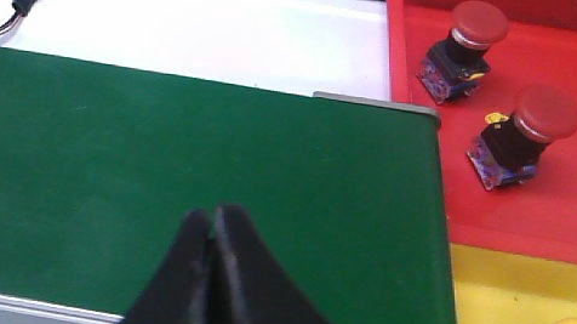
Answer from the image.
### Rotate the picture 90 degrees clockwise: which edge, top or bottom, is the red tray at <542, 217> now closer to?
A: bottom B: top
A

### If you stood in front of the camera looking at it, would the red tray at <542, 217> be on your right?
A: no B: yes
A

